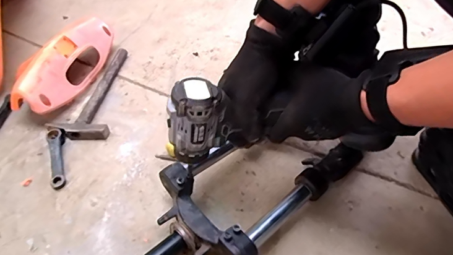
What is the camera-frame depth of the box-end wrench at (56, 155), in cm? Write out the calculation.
Edge pixels: (54, 128), (60, 189)
Real size across the view ≈ 10.7 cm
Apparent size = √((60 − 54)² + (189 − 128)²) = 61 px
Focal length ≈ 350 px
Depth = focal length × real size ÷ apparent size = 350 × 10.7 ÷ 61 = 61.4 cm
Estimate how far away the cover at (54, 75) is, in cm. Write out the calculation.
Edge pixels: (12, 110), (110, 27)
Real size across the view ≈ 27.5 cm
Apparent size = √((110 − 12)² + (110 − 27)²) = 128 px
Depth = focal length × real size ÷ apparent size = 350 × 27.5 ÷ 128 = 75.2 cm
